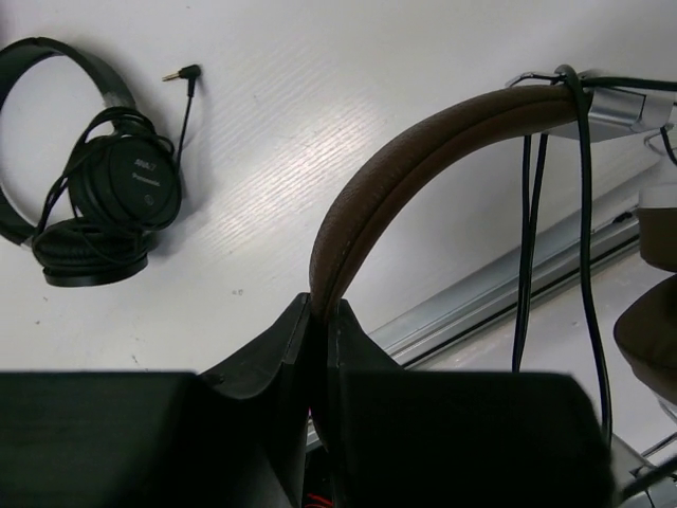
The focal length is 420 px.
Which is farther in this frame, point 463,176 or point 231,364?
point 463,176

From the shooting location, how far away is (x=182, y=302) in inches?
13.07

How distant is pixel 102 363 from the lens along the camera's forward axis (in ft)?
1.183

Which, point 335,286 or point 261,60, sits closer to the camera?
point 335,286

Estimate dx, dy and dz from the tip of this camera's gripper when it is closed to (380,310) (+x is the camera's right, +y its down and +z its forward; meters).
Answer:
(0.037, 0.023, 0.161)

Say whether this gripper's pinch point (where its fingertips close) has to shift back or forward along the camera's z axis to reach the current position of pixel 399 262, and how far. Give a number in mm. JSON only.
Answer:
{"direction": "forward", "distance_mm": 149}

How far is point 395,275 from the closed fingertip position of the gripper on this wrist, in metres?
0.159

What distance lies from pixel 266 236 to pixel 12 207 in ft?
0.669

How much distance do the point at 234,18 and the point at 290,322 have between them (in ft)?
0.792

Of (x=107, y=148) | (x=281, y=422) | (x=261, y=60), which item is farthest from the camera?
(x=261, y=60)

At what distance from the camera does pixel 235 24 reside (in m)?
0.271

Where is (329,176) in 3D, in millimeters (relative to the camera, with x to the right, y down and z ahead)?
(-6, -57, 288)

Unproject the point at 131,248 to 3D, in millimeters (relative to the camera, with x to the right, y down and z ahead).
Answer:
(-140, -7, 279)

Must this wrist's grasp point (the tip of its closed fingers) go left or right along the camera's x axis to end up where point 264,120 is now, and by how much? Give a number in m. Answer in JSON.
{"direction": "left", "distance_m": 0.044}

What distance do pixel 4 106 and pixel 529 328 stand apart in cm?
41.8

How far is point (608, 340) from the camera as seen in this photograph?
0.285 m

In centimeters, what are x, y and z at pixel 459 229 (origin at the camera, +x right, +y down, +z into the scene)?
(8.3, -2.0, 28.6)

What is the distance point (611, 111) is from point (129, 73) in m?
0.295

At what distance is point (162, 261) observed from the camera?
0.325 metres

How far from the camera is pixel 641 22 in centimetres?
23.9

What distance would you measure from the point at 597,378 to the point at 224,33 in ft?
1.141

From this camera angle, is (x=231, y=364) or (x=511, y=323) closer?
(x=231, y=364)

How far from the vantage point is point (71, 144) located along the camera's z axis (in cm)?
30.9

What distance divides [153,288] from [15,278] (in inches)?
5.03

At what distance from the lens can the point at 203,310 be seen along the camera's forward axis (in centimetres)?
33.1

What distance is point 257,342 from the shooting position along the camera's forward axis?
9.7cm

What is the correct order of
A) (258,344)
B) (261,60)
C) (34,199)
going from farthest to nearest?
(34,199), (261,60), (258,344)
